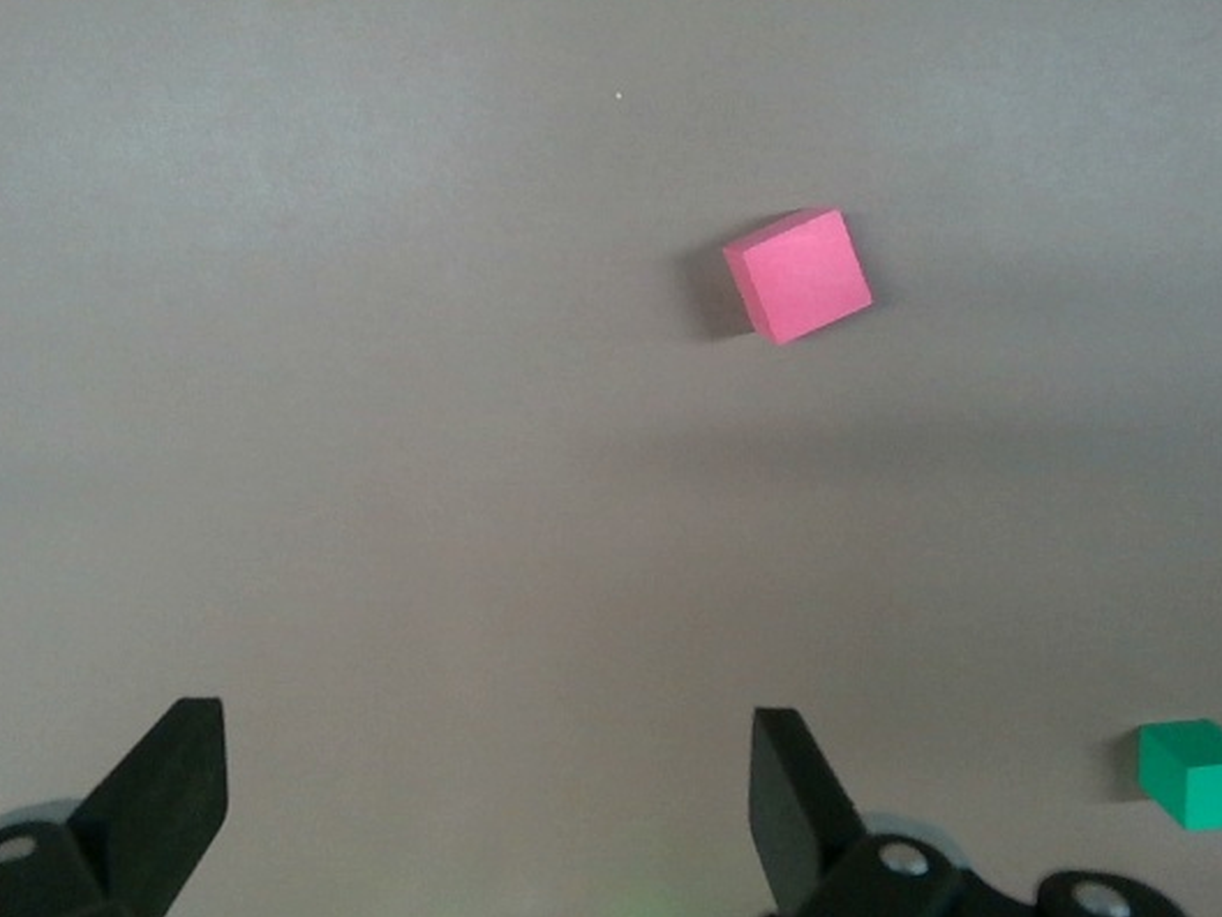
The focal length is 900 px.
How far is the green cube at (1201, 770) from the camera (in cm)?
59.7
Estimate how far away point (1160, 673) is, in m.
0.627
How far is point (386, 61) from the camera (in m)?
0.542
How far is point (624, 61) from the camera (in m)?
0.541
